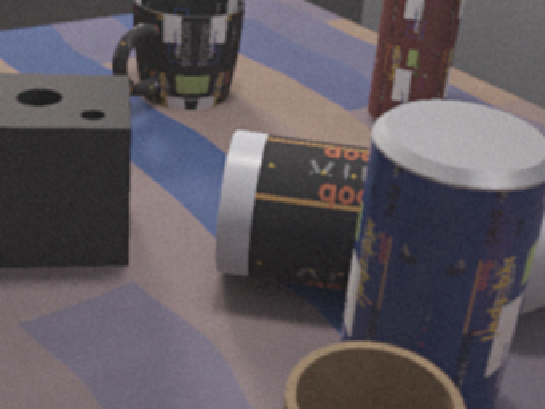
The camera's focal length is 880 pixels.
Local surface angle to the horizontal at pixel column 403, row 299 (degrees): 90
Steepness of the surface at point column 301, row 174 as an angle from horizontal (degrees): 32
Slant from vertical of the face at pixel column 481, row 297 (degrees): 0
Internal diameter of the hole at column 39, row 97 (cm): 2.2
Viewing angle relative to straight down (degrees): 60
